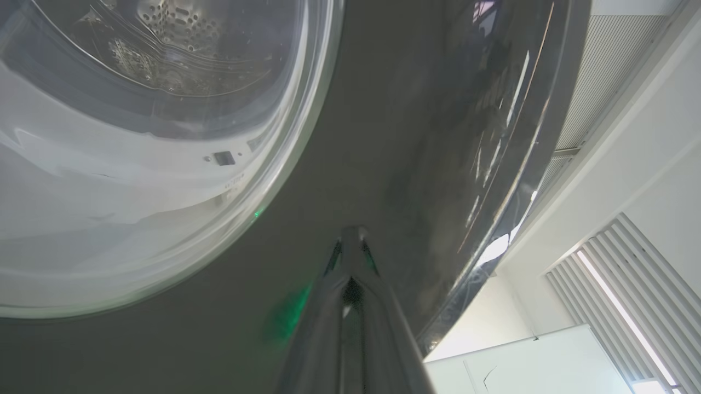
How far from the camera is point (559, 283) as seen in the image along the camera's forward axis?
7.032ft

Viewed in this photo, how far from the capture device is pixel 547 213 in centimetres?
217.2

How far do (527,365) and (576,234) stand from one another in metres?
1.249

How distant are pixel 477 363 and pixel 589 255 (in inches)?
54.88

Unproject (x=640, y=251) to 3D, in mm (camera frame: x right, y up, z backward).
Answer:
(1859, -248, -1636)

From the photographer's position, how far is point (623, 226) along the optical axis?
1.726 m

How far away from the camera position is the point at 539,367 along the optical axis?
49.91 inches

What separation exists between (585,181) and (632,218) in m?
0.364

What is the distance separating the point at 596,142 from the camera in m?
1.666

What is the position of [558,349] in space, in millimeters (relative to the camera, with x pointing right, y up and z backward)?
(1040, -690, -1308)

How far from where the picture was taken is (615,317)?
1743 millimetres

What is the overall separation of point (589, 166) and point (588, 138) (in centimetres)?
19.2

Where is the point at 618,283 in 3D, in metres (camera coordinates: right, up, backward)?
(1.818, -0.480, -1.746)

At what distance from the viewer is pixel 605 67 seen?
1340 mm

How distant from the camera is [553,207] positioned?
2.116 m

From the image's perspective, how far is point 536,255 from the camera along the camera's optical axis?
2.305 metres
